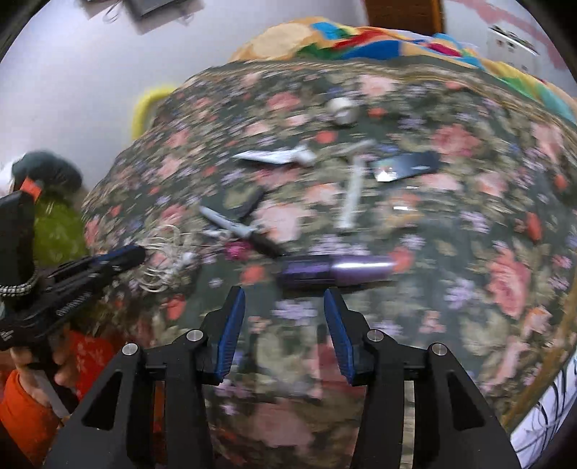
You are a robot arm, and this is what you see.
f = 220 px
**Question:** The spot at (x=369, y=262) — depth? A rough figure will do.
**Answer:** 15 cm

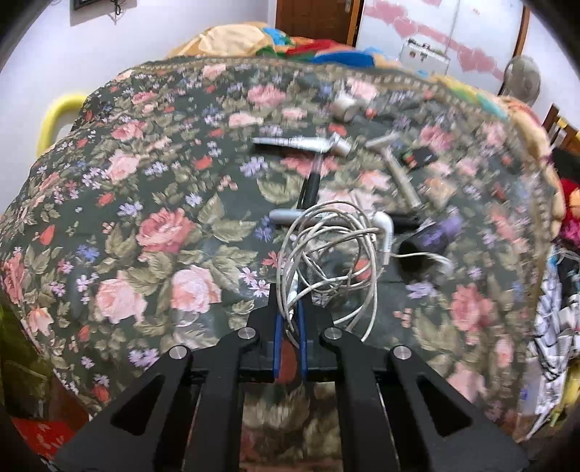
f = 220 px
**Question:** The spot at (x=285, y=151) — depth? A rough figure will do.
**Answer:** 22 cm

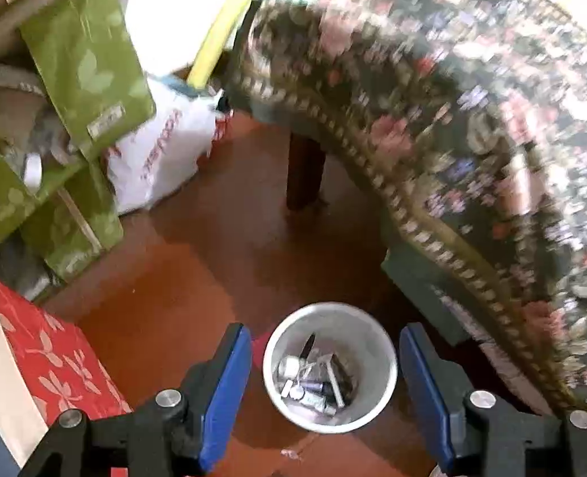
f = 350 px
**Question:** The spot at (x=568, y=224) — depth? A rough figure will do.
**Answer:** 26 cm

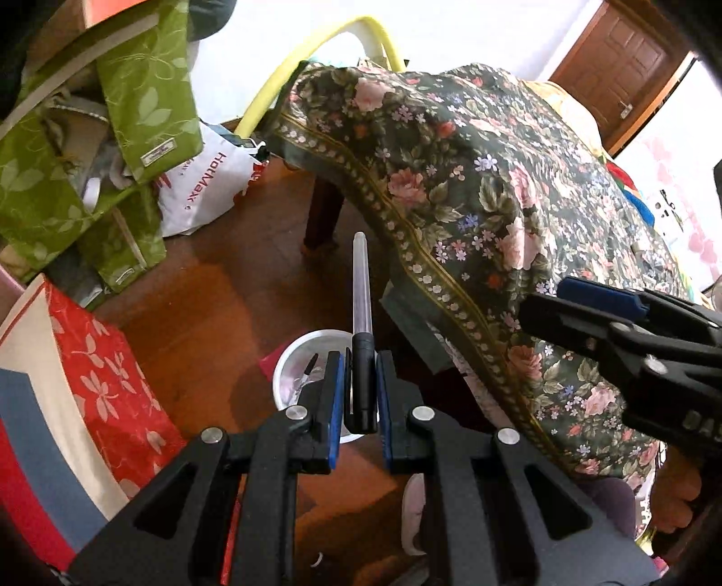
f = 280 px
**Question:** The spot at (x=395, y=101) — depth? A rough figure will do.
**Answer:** 29 cm

